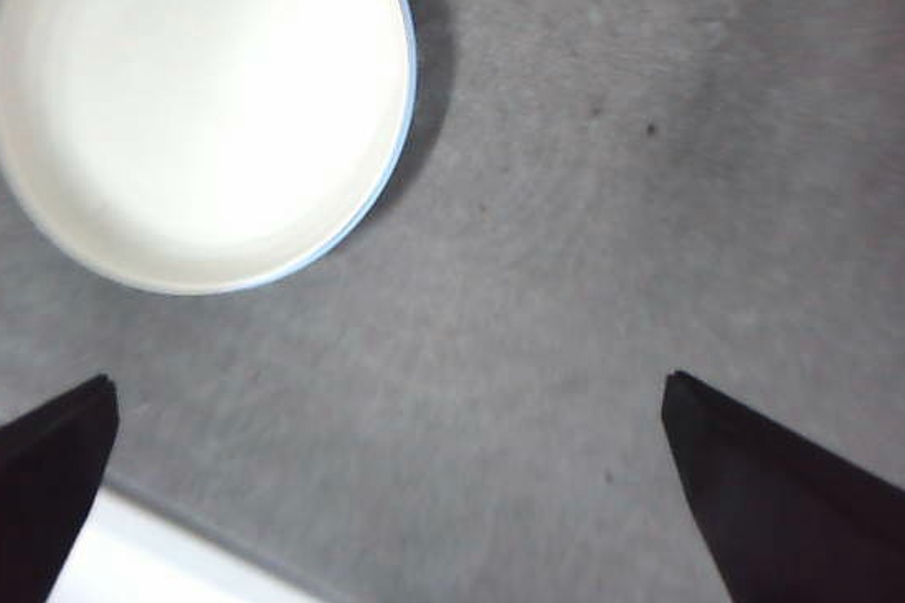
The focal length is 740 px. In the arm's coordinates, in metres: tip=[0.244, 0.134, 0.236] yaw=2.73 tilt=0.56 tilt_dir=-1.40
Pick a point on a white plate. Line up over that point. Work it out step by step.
White plate: pixel (199, 65)
Where the gripper would land: (547, 330)
Gap right in the picture ≈ -0.164 m
Gap up in the picture ≈ 0.124 m
Picture right, in the arm's axes = (cos(yaw), sin(yaw)) = (cos(2.73), sin(2.73)) = (-0.916, 0.400)
Picture up, in the arm's axes = (-sin(yaw), cos(yaw)) = (-0.400, -0.916)
Move = gap right × picture right + gap up × picture up = -0.164 × (-0.916, 0.400) + 0.124 × (-0.400, -0.916) = (0.101, -0.179) m
Target = tip + move = (0.244, 0.134) + (0.101, -0.179) = (0.345, -0.045) m
Distance to move = √(0.101² + (-0.179)²) = 0.206 m
Lined up to begin with (within 0.02 m)? 0.206 ≥ 0.02, so no
